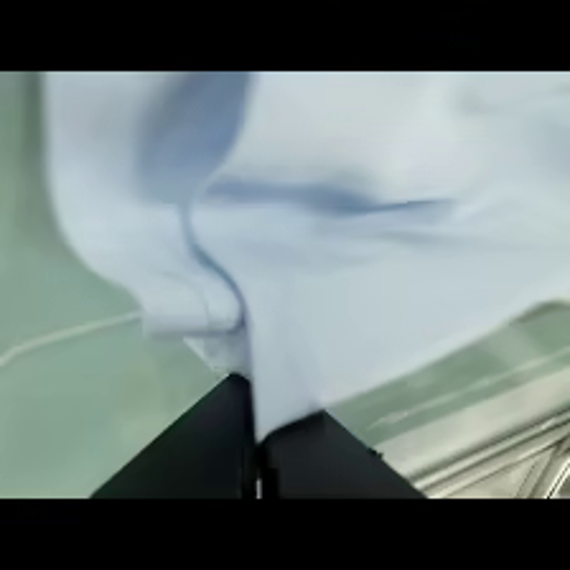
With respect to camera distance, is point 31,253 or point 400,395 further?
point 400,395

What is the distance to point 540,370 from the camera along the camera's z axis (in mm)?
389

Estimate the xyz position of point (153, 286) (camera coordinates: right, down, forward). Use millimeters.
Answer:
(-35, -3, 194)

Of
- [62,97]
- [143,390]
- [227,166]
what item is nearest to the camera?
[62,97]

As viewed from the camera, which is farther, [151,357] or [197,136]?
[151,357]

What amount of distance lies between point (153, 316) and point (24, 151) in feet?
0.23

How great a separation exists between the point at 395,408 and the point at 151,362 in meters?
0.16

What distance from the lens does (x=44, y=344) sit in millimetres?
191

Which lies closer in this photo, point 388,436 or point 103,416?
point 103,416

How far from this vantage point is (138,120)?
15.7 centimetres

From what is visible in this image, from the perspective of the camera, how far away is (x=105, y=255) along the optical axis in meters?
0.18

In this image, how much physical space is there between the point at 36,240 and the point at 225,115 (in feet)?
0.20

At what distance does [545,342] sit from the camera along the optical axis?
368 mm

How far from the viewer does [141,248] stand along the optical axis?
0.18 meters

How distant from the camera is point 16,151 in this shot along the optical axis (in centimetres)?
14.6

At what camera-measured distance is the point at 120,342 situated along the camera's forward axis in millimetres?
204

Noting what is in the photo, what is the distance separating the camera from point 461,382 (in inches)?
13.69

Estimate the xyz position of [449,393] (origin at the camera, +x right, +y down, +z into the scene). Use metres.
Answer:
(0.104, 0.056, 0.347)

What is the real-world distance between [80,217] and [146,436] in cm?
10.7

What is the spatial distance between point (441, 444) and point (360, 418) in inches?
3.76

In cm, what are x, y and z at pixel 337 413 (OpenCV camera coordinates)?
(3.5, 5.9, 30.2)

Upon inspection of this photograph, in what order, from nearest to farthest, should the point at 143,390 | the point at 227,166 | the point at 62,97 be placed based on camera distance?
1. the point at 62,97
2. the point at 227,166
3. the point at 143,390

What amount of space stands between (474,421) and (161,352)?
247mm
